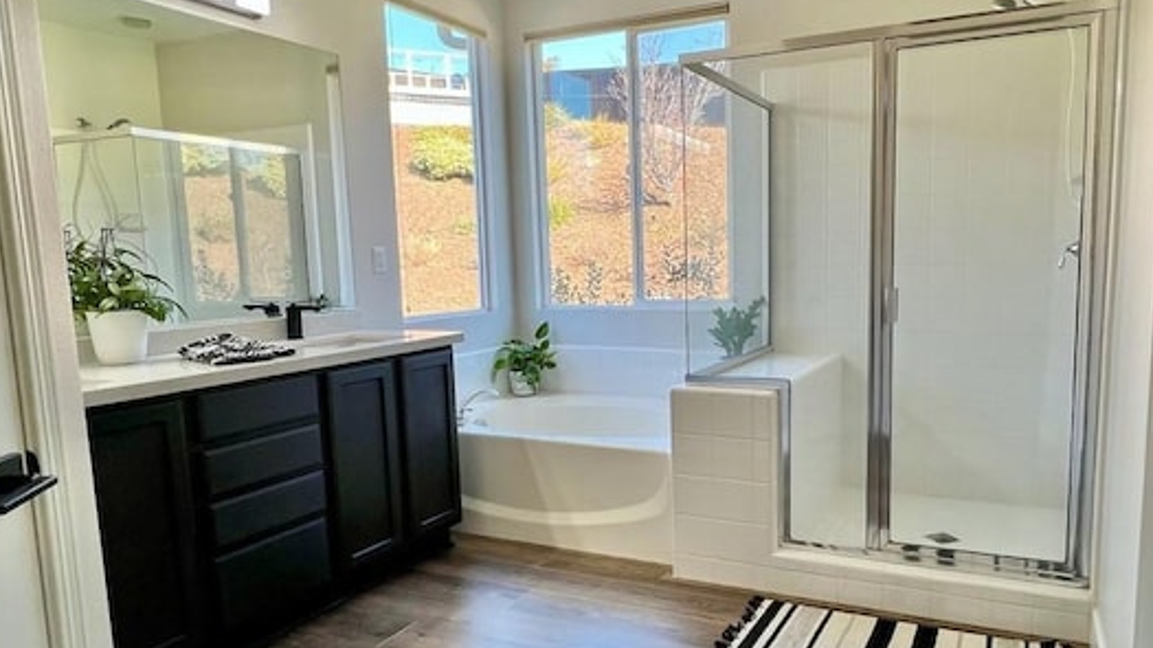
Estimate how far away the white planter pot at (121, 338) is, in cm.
227.9
